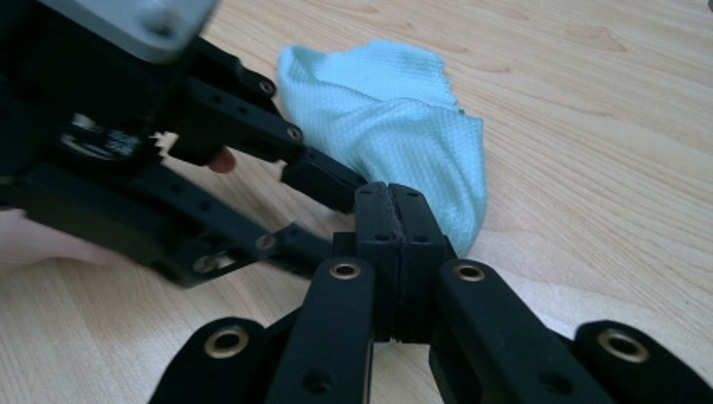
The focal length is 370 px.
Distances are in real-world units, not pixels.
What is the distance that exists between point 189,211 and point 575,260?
0.527ft

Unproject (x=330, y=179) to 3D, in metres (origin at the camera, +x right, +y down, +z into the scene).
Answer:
(-0.011, -0.010, 0.162)

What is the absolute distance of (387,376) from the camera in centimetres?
14.5

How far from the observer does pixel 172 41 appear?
0.091 meters

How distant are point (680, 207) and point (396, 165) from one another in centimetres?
13.8

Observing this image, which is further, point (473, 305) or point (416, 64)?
point (416, 64)

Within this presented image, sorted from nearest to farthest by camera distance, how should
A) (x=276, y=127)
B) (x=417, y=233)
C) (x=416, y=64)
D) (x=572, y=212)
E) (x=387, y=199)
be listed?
(x=417, y=233) → (x=387, y=199) → (x=276, y=127) → (x=572, y=212) → (x=416, y=64)

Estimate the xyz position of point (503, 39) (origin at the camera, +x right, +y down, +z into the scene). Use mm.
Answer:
(103, -113, 254)

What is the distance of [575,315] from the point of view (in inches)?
5.93

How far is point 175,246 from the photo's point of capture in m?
0.112

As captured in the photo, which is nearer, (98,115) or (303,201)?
(98,115)

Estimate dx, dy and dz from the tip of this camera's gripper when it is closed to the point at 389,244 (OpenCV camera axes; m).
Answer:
(-0.002, 0.003, -0.032)

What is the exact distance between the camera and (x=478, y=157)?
0.168 m

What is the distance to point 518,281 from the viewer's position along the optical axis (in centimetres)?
16.0

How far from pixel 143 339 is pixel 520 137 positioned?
21.6 centimetres

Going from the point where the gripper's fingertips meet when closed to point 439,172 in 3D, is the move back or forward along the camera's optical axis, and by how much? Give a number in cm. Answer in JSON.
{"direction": "forward", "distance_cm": 4.8}

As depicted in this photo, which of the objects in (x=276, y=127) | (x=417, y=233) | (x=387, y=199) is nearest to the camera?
(x=417, y=233)

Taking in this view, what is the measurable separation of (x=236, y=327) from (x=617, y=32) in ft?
0.998

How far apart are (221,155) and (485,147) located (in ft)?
0.454

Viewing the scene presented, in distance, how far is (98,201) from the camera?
3.81 inches

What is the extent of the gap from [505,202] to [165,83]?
156 mm

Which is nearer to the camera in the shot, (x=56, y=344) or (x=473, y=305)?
(x=473, y=305)

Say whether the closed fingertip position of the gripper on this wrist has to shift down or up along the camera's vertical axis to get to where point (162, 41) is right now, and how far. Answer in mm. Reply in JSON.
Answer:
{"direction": "up", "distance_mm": 46}

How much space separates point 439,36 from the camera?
0.861ft

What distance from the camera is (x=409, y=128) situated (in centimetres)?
17.6

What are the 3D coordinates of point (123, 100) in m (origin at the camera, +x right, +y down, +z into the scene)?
(-0.061, -0.027, 0.096)

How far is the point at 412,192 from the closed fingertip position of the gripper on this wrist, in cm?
1.3
